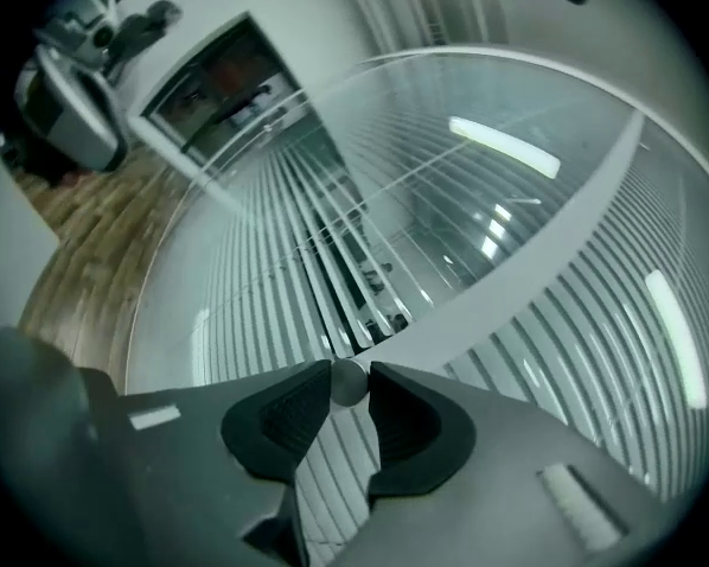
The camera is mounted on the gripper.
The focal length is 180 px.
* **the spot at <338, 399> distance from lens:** 11.9 cm
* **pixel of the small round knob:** <349, 381>
